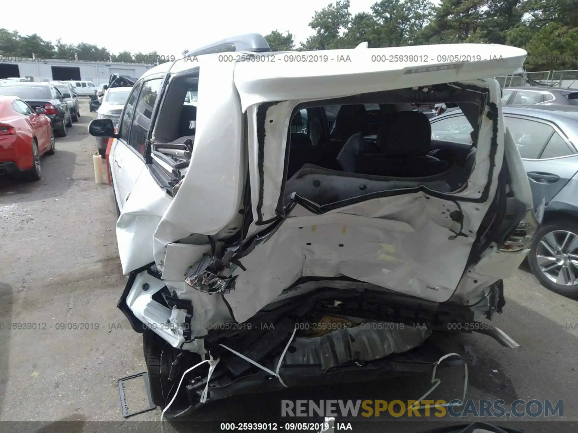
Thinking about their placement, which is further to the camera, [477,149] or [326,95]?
[477,149]

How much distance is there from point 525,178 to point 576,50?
26578 millimetres

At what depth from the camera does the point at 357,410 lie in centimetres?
253

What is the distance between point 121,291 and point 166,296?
202 cm

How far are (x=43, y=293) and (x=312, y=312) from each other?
2808 mm

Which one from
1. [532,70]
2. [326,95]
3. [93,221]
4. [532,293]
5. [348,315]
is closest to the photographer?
[326,95]

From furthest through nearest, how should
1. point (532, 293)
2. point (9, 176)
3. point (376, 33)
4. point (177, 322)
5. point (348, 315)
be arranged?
point (376, 33) → point (9, 176) → point (532, 293) → point (348, 315) → point (177, 322)

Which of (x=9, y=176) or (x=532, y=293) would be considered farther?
(x=9, y=176)

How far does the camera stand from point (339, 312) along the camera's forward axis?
2436mm

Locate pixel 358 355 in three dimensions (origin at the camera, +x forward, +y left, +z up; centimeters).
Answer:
(237, -41, -81)

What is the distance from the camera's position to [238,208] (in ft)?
5.93

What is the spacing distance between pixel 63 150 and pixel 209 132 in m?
10.8

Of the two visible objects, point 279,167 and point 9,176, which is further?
point 9,176

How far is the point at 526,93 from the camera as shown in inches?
384

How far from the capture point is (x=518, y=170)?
7.27ft

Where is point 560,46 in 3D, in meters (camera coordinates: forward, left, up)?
(23.14, -15.47, 9.69)

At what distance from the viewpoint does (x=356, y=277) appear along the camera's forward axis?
93.5 inches

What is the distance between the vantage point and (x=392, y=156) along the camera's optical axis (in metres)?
2.77

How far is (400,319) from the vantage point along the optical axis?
243 cm

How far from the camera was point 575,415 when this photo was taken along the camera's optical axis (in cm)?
253

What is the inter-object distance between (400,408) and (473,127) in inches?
69.6

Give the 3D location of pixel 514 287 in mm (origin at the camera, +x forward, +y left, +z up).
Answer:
(4133, -2294, -719)

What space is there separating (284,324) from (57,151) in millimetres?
10525
